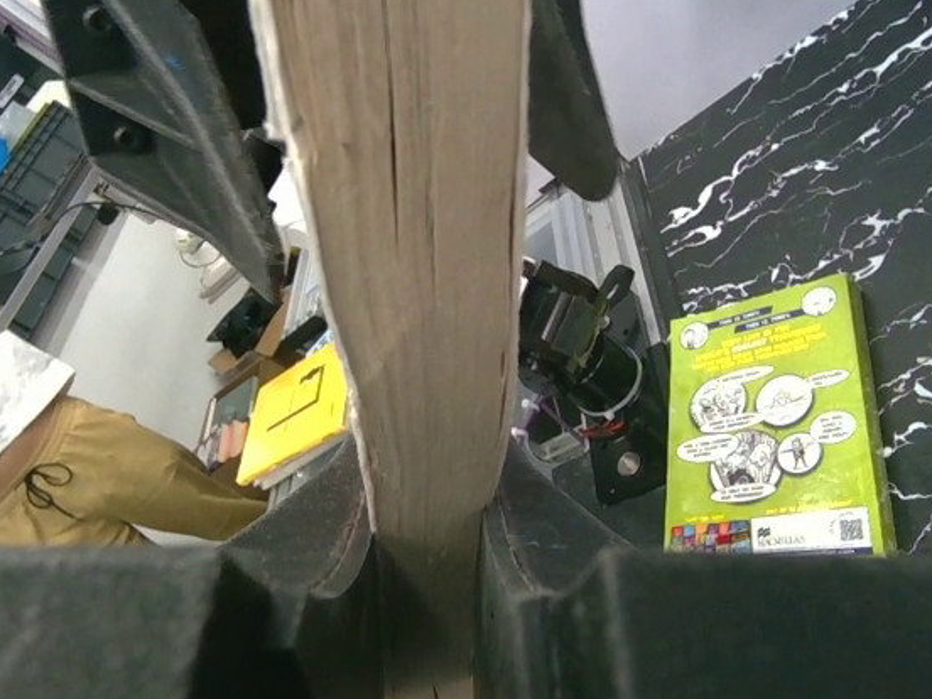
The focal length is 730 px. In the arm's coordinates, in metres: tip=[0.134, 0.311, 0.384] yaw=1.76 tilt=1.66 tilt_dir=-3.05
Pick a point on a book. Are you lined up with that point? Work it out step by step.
Book: pixel (777, 492)
Spot straight below the gripper: below the image
Offset right in the image ≈ -0.028 m
Offset up in the image ≈ 0.160 m
Image right, in the arm's axes = (cos(yaw), sin(yaw)) = (cos(1.76), sin(1.76)) = (-0.188, 0.982)
Image up, in the arm's axes = (-sin(yaw), cos(yaw)) = (-0.982, -0.188)
Move = offset right × image right + offset up × image up = -0.028 × (-0.188, 0.982) + 0.160 × (-0.982, -0.188) = (-0.152, -0.058) m
Target = tip + move = (0.134, 0.311) + (-0.152, -0.058) = (-0.018, 0.253) m
Distance to move = √((-0.152)² + (-0.058)²) = 0.163 m
Lined up (within 0.02 m)? 0.163 ≥ 0.02, so no
